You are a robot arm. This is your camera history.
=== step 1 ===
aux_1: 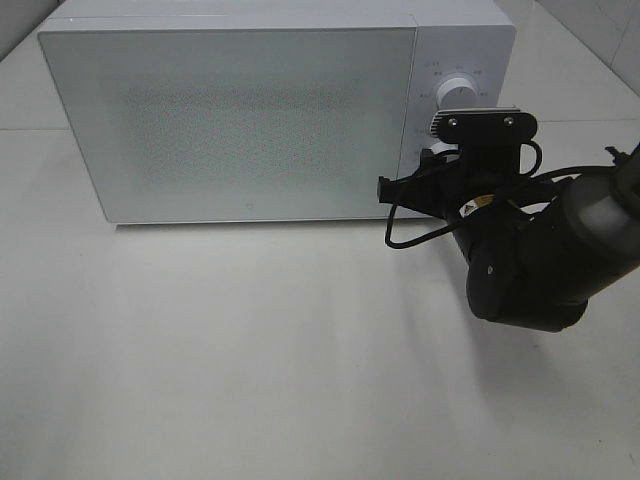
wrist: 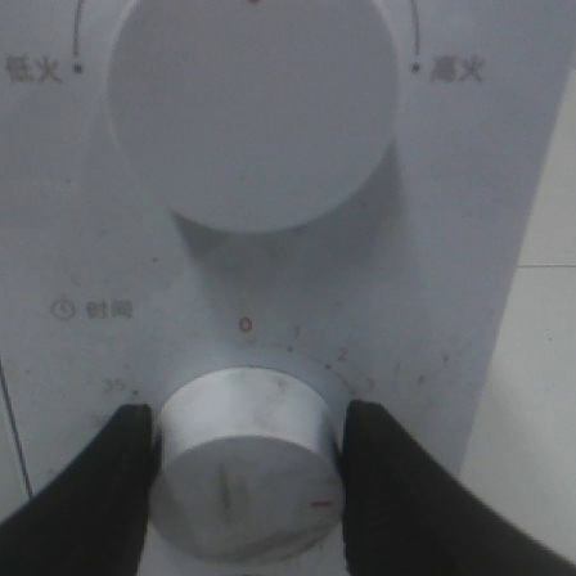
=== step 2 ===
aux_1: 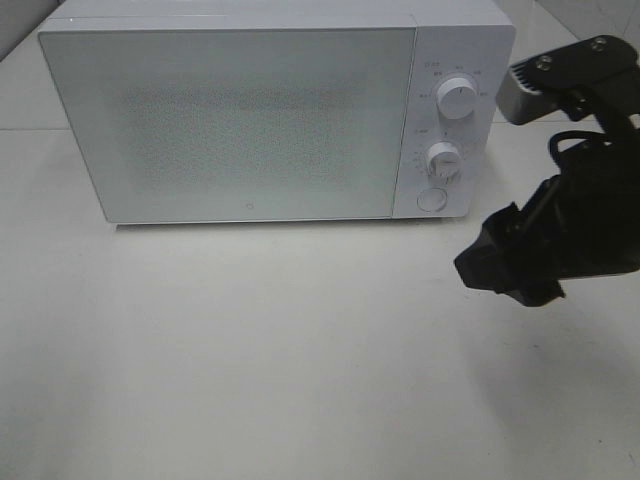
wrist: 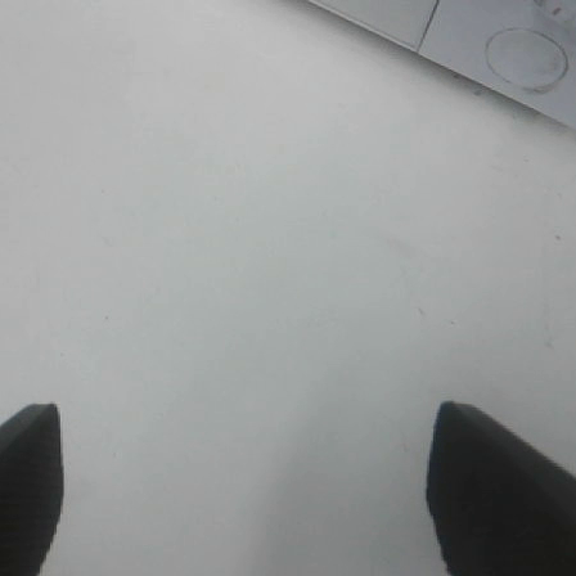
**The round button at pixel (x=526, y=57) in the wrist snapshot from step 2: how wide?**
36 millimetres

